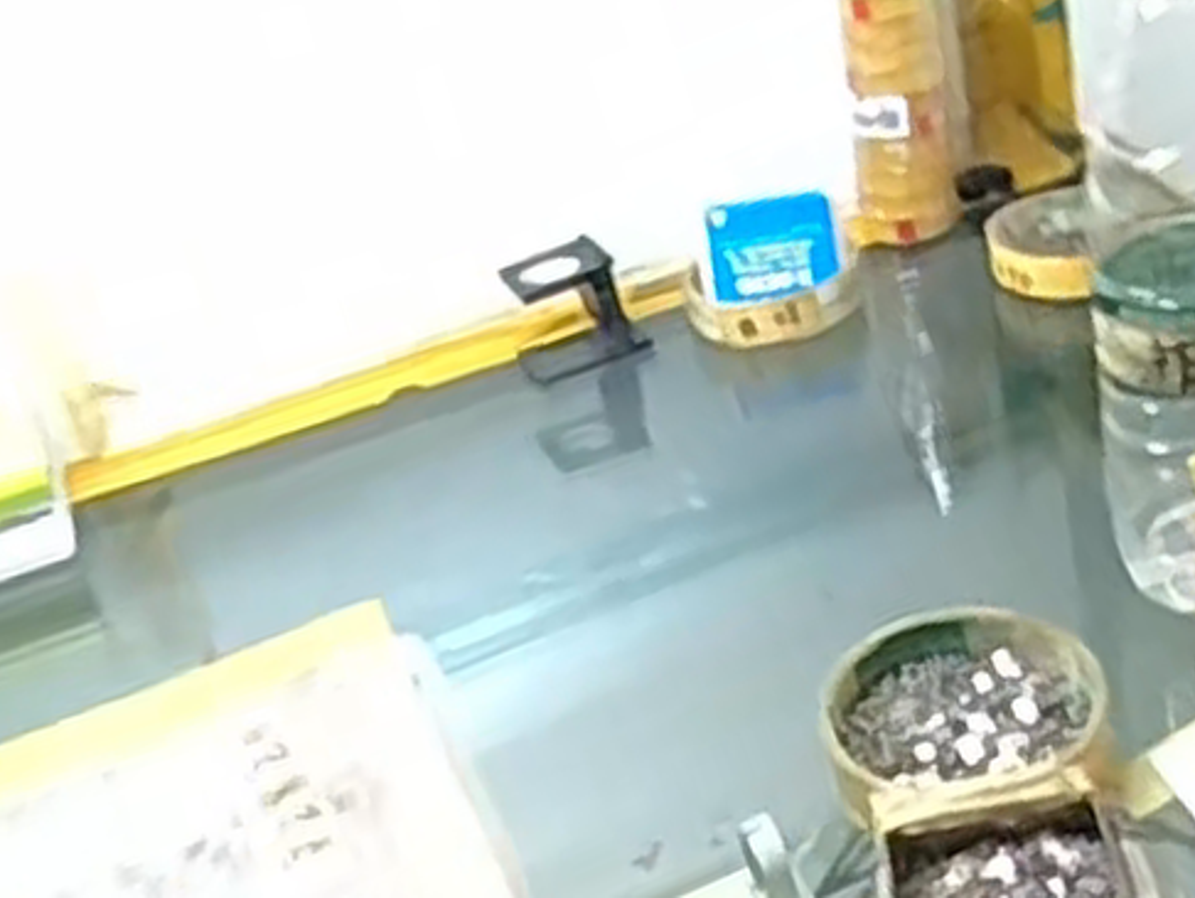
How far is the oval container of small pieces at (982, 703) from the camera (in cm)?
49.5
